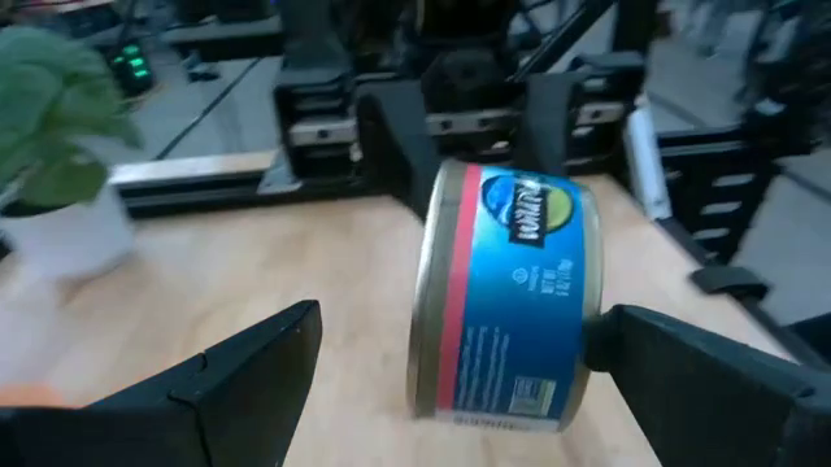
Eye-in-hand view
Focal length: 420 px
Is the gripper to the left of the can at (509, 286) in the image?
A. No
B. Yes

B.

